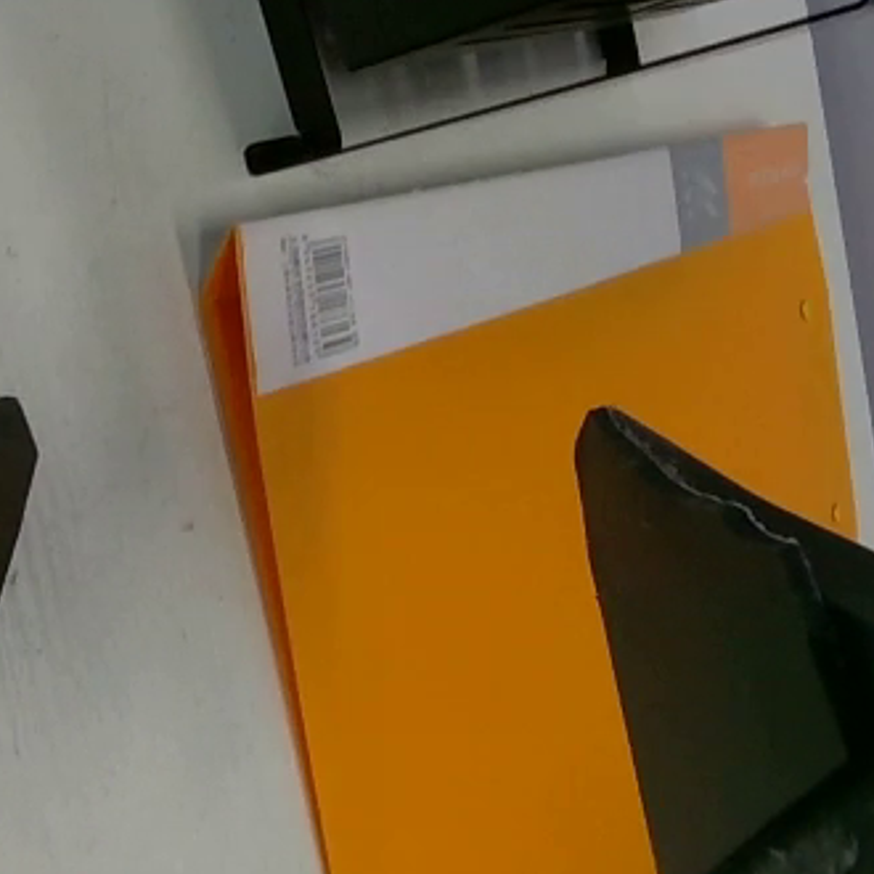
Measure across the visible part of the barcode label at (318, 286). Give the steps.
Physical span: about 2.5 cm
Edge pixels: (312, 239), (327, 355)
Span in the image = sqrt((327 - 312)^2 + (355 - 239)^2) = 117 px
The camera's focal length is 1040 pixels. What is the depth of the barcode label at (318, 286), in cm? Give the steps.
Depth = focal length * physical span / span in the image = 1040 * 2.5 / 117 = 22.2 cm
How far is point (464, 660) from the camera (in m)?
0.260
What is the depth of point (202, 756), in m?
0.207
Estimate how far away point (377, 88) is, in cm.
26.2
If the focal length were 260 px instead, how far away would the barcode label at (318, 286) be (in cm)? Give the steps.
Depth = focal length * physical span / span in the image = 260 * 2.5 / 117 = 5.6 cm
